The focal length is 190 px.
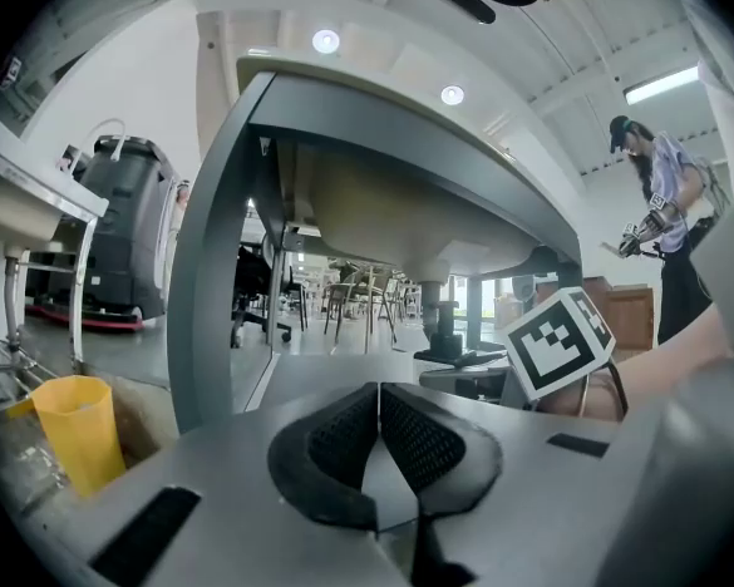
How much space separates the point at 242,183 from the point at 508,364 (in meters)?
0.27

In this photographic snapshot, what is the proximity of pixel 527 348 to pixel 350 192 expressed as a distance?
0.24m

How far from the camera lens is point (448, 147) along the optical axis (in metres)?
0.15

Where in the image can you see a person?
(670, 174)

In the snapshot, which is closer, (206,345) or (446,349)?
(206,345)

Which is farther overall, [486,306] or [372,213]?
[486,306]

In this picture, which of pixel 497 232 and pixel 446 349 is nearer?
pixel 446 349

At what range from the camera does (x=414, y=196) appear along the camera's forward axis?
20.9 cm

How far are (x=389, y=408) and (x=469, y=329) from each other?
2.167 ft

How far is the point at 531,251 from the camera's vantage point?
0.33 m

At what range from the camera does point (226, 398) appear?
12.2 centimetres

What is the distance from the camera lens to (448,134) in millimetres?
156

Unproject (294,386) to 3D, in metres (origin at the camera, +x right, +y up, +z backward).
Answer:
(-0.113, -0.144, -0.268)

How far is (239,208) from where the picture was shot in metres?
0.13

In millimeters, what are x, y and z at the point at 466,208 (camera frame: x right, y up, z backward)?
(132, 114, -222)

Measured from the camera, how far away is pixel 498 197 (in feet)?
0.60

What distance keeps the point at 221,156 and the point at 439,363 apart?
281 millimetres

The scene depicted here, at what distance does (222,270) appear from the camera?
11.6 centimetres
